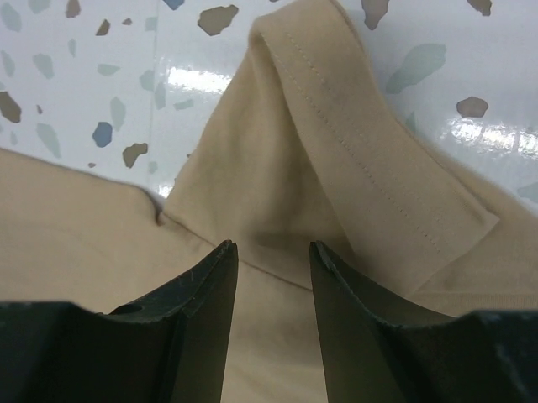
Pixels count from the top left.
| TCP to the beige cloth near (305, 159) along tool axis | 2.3 cm |
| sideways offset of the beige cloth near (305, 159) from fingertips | 1.4 cm right |
